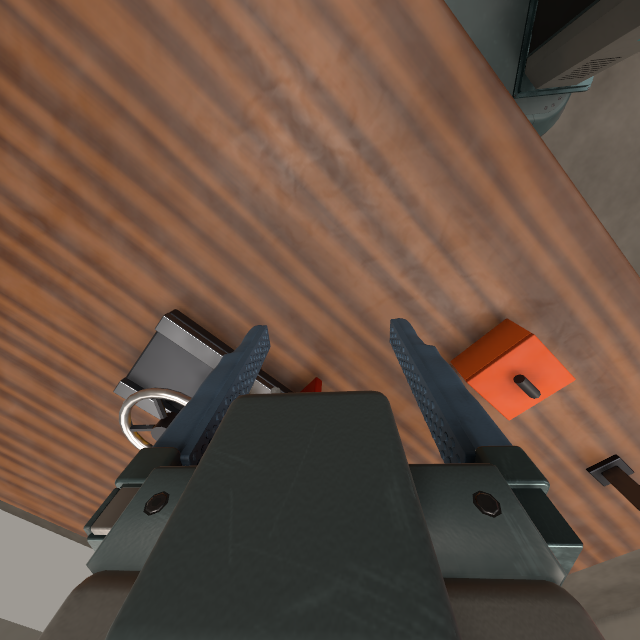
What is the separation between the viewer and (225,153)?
0.297m

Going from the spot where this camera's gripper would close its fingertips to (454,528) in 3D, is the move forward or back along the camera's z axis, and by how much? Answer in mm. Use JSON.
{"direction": "back", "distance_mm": 123}

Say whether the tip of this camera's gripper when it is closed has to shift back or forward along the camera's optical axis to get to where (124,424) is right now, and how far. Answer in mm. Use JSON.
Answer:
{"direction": "forward", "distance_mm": 139}

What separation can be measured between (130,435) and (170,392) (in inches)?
3.71

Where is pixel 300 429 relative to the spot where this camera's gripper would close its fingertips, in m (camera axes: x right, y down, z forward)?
(-0.009, 0.009, -0.127)

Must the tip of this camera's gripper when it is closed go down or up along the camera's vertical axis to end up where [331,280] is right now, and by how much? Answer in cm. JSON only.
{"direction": "up", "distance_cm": 6.4}

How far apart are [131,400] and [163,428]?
4.9 cm

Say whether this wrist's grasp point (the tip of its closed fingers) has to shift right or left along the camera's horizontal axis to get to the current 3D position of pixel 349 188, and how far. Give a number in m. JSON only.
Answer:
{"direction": "right", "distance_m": 0.030}

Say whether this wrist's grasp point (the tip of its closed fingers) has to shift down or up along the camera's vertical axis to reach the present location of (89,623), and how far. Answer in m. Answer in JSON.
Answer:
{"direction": "down", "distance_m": 0.036}

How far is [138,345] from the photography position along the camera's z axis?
40.7 centimetres

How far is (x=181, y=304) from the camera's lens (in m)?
0.375

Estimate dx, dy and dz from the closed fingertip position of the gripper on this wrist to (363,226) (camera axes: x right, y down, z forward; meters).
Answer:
(0.050, -0.129, 0.153)

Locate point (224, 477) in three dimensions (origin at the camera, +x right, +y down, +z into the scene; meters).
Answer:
(-0.013, 0.021, 0.034)

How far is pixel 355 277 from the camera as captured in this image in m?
0.347

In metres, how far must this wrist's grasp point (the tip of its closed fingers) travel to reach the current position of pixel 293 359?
0.247

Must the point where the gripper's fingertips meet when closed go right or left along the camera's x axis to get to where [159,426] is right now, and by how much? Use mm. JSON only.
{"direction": "left", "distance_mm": 196}

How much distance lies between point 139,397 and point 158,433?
5.1cm

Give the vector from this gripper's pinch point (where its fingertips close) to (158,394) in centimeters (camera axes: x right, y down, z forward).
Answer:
(-19.1, 7.6, 11.8)

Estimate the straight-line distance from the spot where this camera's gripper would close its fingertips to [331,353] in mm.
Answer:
233

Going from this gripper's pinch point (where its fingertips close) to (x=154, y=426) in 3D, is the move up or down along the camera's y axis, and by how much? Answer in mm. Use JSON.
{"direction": "down", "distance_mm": 120}
